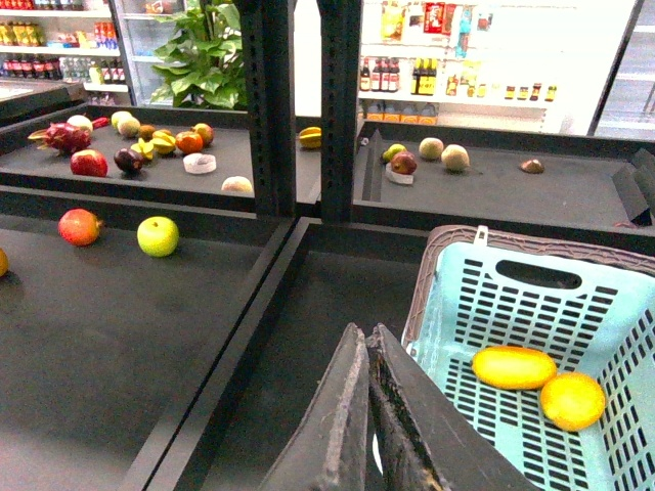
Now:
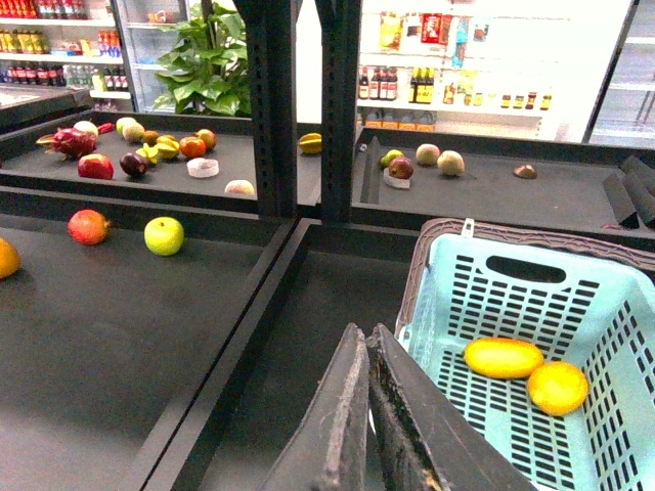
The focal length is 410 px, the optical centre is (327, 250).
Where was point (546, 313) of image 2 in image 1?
[559, 321]
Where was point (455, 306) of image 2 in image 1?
[463, 312]
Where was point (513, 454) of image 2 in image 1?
[525, 473]
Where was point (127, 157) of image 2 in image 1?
[121, 152]
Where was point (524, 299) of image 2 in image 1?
[536, 305]
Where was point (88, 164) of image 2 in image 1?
[81, 160]
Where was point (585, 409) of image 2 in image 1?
[602, 425]
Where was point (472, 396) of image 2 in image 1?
[481, 408]
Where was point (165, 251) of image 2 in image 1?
[159, 252]
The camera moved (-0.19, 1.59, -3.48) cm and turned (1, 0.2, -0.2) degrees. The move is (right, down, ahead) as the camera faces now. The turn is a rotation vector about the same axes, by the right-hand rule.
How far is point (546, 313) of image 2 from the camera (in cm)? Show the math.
Same point in image 1: (559, 321)
Lens distortion: small
With the camera's turn undone = (559, 321) rotated by (-1, -0.2, 0.2) degrees = (558, 329)
Disparity in y = 329 - 313 = 16 px
Pixels from centre = 329 - 250 = 79 px
Depth = (focal length * move down - pixels from centre * move ahead) / disparity = (410 * 1.59 - 79 * (-3.48)) / 16 = (651.9 - (-274.92)) / 16 = 926.82 / 16 = 57.9 cm
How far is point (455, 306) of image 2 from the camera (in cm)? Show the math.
Same point in image 1: (463, 312)
Lens distortion: small
With the camera's turn undone = (463, 312) rotated by (-1, -0.2, 0.2) degrees = (462, 320)
Disparity in y = 320 - 306 = 14 px
Pixels from centre = 320 - 250 = 70 px
Depth = (focal length * move down - pixels from centre * move ahead) / disparity = (410 * 1.59 - 70 * (-3.48)) / 14 = (651.9 - (-243.6)) / 14 = 895.5 / 14 = 64.0 cm
